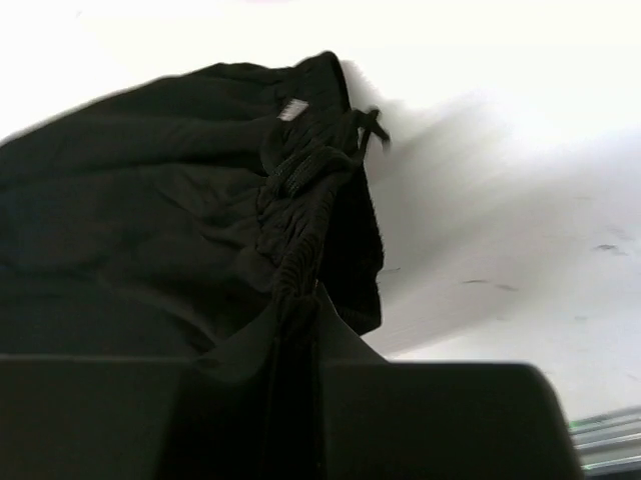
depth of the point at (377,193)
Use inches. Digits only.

11.2

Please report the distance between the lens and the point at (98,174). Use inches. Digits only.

11.8

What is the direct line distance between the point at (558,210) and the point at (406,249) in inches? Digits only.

4.1

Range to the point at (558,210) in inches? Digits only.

10.0

